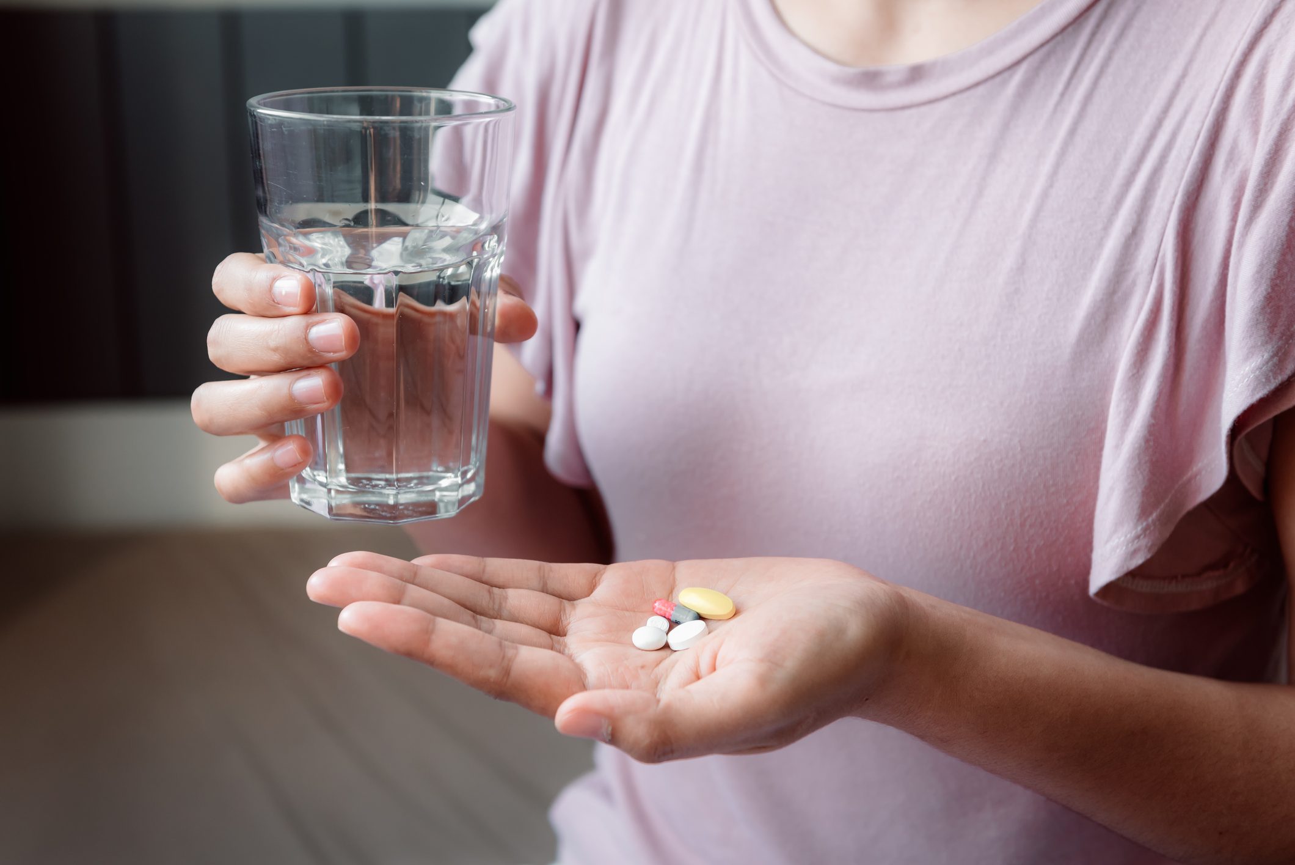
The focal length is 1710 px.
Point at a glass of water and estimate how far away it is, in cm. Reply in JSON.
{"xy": [395, 282], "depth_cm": 52.6}
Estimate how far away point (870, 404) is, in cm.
57.0
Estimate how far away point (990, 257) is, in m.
0.563
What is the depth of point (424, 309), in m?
0.533
